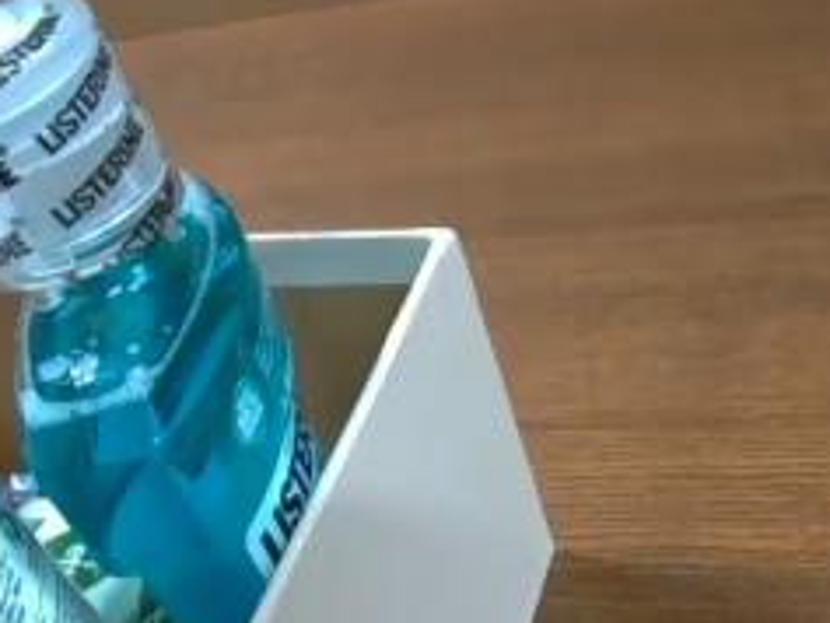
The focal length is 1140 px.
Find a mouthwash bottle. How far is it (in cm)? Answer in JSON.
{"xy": [169, 435], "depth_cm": 16.8}
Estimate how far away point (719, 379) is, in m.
0.336
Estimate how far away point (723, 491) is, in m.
0.306
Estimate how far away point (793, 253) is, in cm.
37.1
